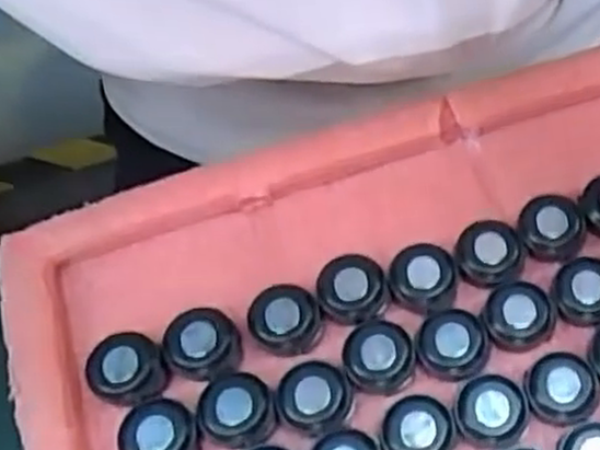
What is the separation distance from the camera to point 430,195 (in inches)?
14.61

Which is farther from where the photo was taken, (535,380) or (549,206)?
(549,206)

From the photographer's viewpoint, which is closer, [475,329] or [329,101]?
[475,329]

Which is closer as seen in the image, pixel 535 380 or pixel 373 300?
pixel 535 380

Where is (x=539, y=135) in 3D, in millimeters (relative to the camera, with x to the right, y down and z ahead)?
(112, -43, 375)

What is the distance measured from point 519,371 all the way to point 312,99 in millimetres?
203

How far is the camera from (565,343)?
334 millimetres

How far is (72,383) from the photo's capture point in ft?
1.173

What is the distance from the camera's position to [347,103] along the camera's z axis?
1.497ft

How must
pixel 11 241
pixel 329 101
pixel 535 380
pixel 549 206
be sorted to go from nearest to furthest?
pixel 535 380 → pixel 549 206 → pixel 11 241 → pixel 329 101

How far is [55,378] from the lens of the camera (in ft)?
1.160

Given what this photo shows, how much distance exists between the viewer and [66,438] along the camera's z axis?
340mm

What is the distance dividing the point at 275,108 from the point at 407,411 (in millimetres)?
210

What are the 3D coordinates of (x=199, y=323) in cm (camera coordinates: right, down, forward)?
(-3.8, 4.0, 35.0)

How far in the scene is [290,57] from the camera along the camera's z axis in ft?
1.136

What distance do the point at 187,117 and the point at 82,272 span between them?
0.137 metres

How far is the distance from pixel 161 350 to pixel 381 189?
0.379 feet

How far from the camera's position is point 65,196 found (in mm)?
1214

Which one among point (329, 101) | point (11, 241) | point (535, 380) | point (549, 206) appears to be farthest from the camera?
point (329, 101)

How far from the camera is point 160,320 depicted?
371mm

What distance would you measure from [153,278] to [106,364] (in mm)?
44

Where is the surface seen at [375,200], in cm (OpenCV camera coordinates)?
(3.4, -1.1, 37.3)

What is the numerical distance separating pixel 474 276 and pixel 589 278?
49 millimetres
